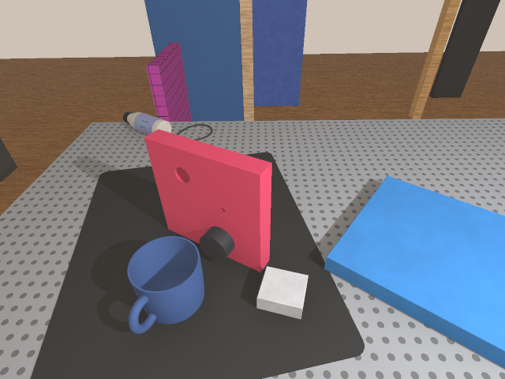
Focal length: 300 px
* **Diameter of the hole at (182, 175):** 24 millimetres
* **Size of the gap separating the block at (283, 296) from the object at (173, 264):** 68 millimetres
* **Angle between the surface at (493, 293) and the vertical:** 90°
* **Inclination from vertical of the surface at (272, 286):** 90°
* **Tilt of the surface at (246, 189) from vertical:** 0°
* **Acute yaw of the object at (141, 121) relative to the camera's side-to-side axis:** 35°
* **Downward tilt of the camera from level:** 38°
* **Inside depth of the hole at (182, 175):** 10 millimetres
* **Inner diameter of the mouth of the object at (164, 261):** 78 millimetres
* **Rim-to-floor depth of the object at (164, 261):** 65 millimetres
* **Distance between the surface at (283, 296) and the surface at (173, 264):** 155 millimetres
